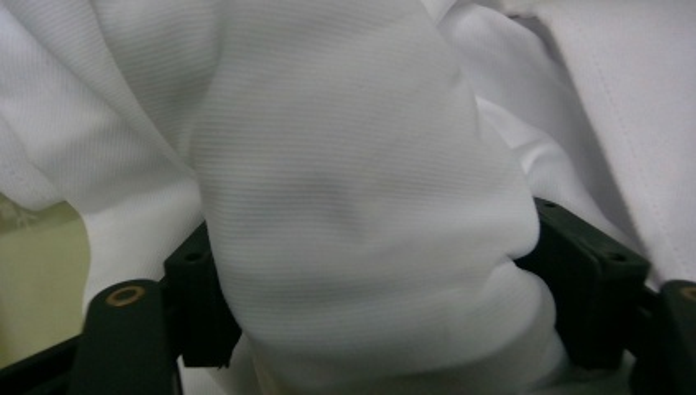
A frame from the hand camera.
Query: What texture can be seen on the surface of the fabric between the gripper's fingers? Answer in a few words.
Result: Fine, thin ribbed lines
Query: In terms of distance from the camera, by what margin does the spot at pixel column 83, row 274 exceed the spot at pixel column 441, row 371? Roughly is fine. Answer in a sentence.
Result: With the spot at pixel column 441, row 371 set to zero depth, the spot at pixel column 83, row 274 sits at 2 cm.
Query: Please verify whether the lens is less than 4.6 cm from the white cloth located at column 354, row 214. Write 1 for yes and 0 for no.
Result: 0
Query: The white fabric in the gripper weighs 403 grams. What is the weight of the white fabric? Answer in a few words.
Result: 403 grams
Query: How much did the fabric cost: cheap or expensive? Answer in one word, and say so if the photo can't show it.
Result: Unknown
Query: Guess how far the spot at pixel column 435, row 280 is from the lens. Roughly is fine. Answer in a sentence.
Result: From where the picture was taken, the spot at pixel column 435, row 280 is about 7 cm away.
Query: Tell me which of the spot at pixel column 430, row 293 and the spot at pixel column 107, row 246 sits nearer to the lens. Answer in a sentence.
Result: Looking at the spot at pixel column 430, row 293 and the spot at pixel column 107, row 246, what sits nearer the lens is the spot at pixel column 430, row 293.
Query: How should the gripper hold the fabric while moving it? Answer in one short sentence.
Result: Keep a firm but gentle grip on the bunched fabric and lift it slowly so it doesn't slip or snag.
